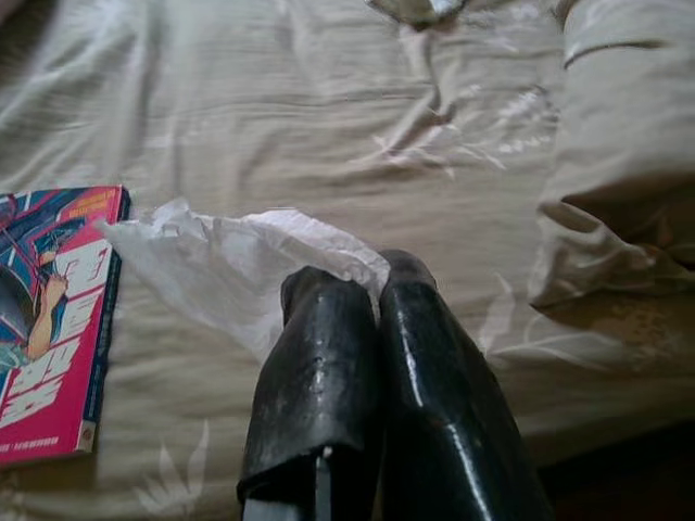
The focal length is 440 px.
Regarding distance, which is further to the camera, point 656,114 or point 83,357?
point 656,114

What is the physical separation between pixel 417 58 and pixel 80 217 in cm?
43.3

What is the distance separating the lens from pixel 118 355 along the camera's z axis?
1.004ft

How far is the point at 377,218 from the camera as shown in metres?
0.41

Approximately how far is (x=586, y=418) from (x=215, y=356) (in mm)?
301

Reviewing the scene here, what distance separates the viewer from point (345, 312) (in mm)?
66

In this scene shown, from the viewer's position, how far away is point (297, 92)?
0.49 metres

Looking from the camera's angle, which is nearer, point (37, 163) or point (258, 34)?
point (37, 163)

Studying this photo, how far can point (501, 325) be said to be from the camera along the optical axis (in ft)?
1.17

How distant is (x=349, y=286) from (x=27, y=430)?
0.30 meters

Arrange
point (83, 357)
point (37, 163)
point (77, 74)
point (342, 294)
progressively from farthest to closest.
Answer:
1. point (77, 74)
2. point (37, 163)
3. point (83, 357)
4. point (342, 294)

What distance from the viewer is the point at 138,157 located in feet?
1.36

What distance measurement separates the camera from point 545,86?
55.5 cm

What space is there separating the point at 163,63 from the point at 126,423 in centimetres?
39.6

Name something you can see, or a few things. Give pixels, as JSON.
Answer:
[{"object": "crumpled tissue", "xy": [235, 261]}]

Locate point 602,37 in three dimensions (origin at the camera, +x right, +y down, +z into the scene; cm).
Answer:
(28.0, -24.2, 48.1)

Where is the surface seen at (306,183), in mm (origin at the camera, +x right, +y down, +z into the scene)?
(-40, -70, 421)

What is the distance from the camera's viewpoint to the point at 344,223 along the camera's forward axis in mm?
400
